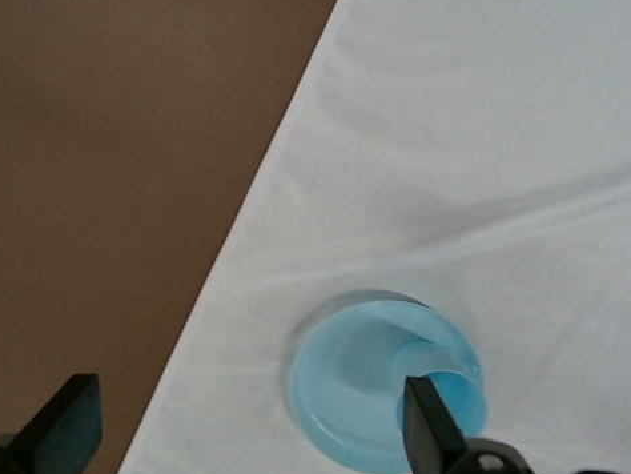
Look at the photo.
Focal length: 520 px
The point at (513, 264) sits 0.500 meters from the camera.
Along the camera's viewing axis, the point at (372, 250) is 0.498 meters out.
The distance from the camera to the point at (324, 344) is 0.514 meters.
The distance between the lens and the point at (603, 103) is 0.466 meters.
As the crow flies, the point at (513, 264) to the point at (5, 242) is 0.498 meters.
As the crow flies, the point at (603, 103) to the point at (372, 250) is 0.244 meters.
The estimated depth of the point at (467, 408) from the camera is 0.458 meters.
